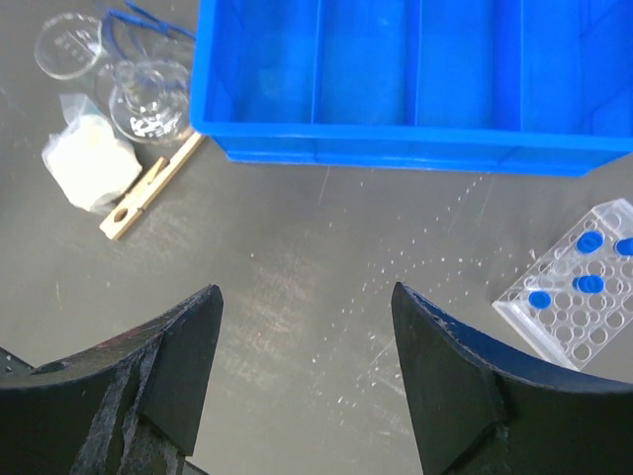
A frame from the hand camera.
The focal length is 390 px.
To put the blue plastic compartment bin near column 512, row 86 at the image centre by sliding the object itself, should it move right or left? left
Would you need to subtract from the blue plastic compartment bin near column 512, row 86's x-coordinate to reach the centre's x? yes
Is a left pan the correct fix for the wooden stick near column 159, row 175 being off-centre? yes
